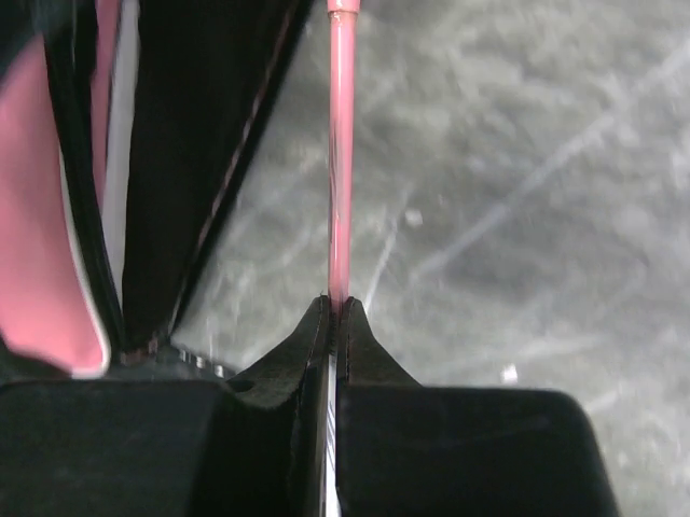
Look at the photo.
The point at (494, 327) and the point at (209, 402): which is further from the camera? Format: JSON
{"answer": "point at (494, 327)"}

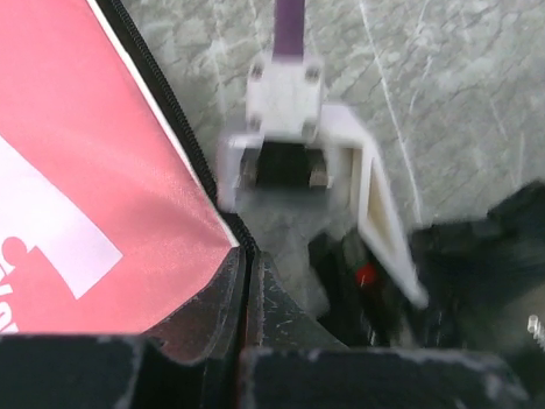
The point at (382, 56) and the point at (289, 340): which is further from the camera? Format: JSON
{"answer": "point at (382, 56)"}

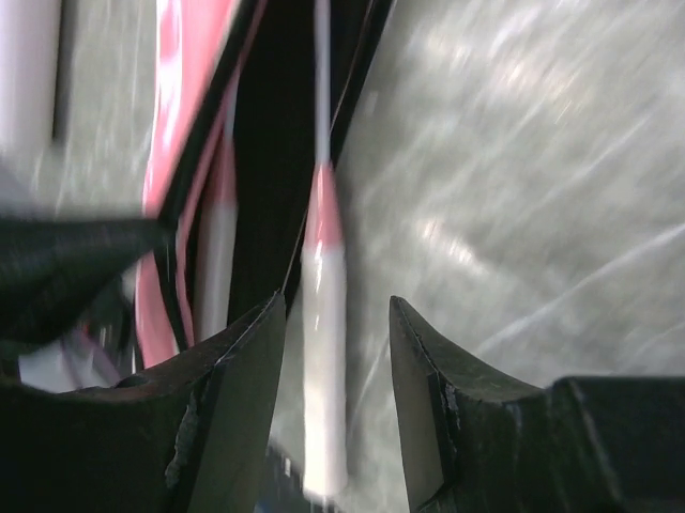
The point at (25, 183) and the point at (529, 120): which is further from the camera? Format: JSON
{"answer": "point at (25, 183)"}

